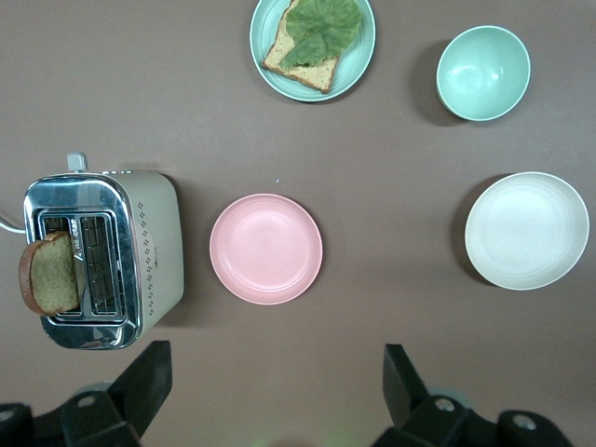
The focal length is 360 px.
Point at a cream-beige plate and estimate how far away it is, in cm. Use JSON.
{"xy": [527, 230], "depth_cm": 60.0}
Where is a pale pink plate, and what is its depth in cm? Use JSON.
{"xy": [266, 249], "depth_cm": 64.8}
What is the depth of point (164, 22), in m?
0.602
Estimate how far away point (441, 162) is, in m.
0.607
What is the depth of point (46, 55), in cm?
62.3
